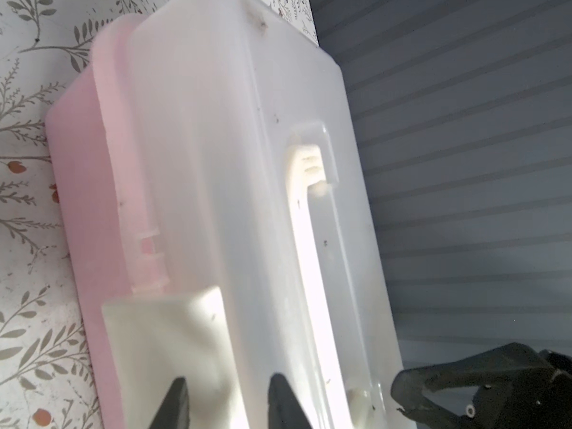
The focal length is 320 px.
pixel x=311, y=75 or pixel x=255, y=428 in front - Pixel x=255, y=428.
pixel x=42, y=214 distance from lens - 5.9 in.
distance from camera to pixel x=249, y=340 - 4.3 in.
